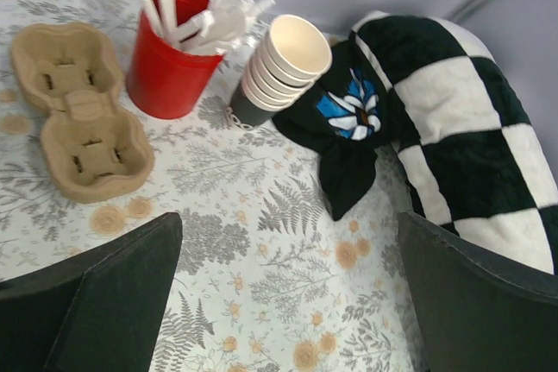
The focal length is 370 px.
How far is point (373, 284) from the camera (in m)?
0.630
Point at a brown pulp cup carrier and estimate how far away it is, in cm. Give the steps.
Position in the image: (70, 76)
Endpoints: (52, 25), (113, 196)
Apparent size = √((113 - 52)² + (196 - 25)²) = 182 px
Real size ≈ 21.7 cm
Distance from the camera = focal length × real size / apparent size = 370 × 21.7 / 182 = 44.1 cm
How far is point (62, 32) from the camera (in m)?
0.435
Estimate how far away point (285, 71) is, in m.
0.465
